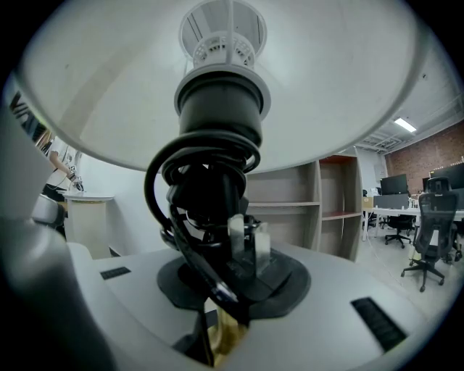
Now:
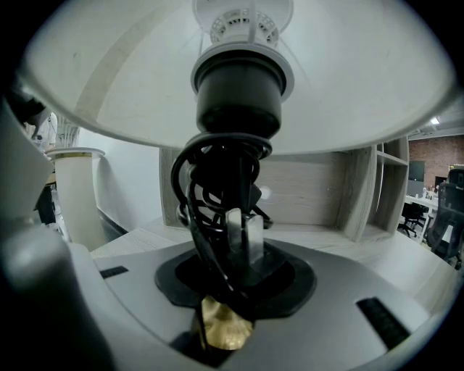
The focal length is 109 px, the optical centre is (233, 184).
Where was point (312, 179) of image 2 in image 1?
[279, 234]
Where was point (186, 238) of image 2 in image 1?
hidden
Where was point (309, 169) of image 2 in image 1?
[276, 227]
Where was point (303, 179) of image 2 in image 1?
[272, 234]
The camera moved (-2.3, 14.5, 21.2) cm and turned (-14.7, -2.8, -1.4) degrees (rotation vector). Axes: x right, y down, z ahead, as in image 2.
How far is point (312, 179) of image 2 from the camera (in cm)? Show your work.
In image 1: (279, 234)
Lens distortion: too large to triangulate
Depth by eye ~ 33.6 cm
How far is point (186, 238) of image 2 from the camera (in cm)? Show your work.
In image 1: hidden, so can't triangulate
Depth by eye ~ 26.5 cm
